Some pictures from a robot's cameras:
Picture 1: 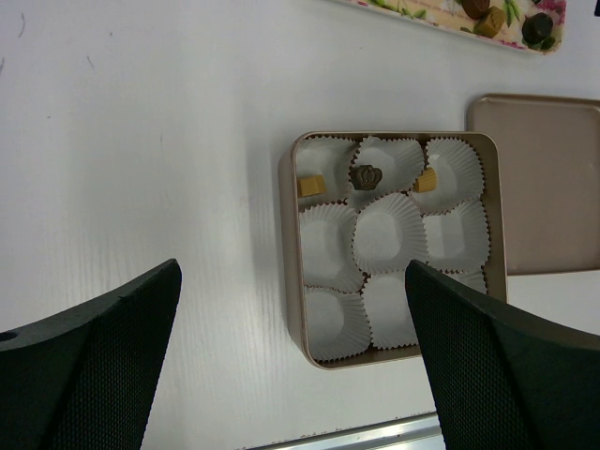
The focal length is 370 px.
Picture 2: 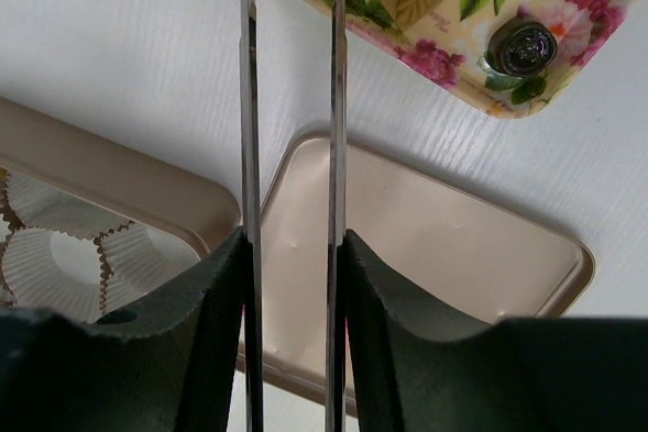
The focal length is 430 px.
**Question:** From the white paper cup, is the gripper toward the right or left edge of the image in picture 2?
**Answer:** right

